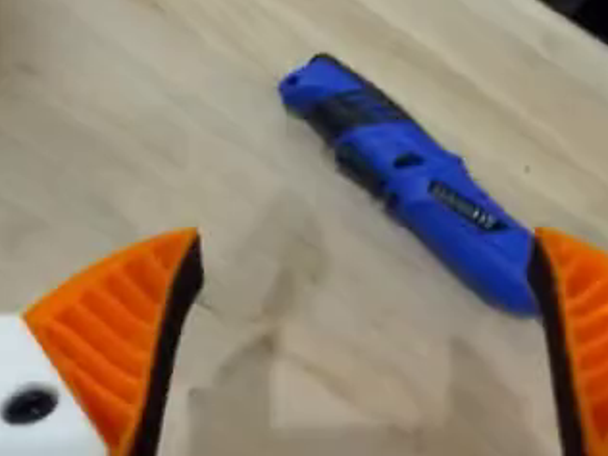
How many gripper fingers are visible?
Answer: Two
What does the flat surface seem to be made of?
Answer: Light wood
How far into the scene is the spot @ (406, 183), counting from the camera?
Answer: About 428 mm.
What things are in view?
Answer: A blue and black utility knife on a pale surface, with orange gripper fingers at the edges.
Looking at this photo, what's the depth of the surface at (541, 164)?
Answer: About 490 mm.
